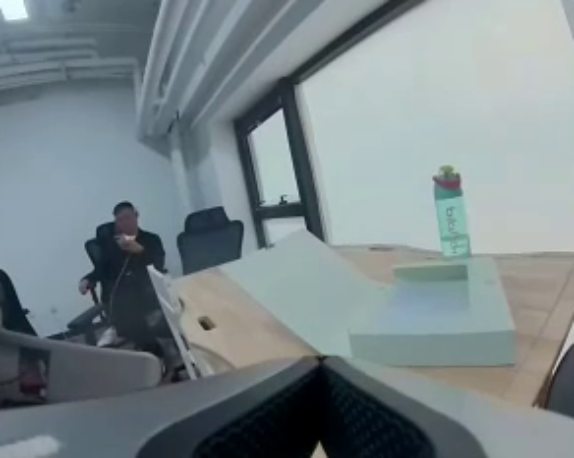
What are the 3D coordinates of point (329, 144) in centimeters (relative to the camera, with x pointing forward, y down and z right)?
(177.1, -52.7, 25.8)

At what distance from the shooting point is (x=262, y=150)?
98.57 inches

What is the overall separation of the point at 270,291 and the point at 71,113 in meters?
3.559

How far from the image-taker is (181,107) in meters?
2.692

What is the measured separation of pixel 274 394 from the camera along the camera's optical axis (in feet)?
0.260

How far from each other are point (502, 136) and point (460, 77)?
0.291m

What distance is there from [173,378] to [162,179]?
225.6 cm

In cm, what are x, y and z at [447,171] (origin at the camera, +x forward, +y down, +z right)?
(67.0, -14.3, 40.3)

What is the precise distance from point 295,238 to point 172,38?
4.764 feet

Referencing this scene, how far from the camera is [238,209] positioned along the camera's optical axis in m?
2.710

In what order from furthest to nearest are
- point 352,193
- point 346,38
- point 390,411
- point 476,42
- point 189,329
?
point 352,193 → point 346,38 → point 476,42 → point 189,329 → point 390,411

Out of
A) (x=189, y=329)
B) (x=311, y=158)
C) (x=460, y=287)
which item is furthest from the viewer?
(x=311, y=158)

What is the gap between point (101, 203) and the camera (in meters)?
3.007

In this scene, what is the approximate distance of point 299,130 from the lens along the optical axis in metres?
1.912

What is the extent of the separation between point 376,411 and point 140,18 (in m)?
3.668

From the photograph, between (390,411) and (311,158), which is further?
(311,158)

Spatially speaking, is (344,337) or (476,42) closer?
(344,337)

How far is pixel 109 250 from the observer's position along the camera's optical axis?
2.334 metres

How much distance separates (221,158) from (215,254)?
0.964 m

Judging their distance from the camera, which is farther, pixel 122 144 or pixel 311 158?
pixel 122 144

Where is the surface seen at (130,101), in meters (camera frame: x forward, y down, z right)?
(3.115, -1.457, -1.855)

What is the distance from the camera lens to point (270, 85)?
1.970 metres

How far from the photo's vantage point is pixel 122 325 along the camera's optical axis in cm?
204.6
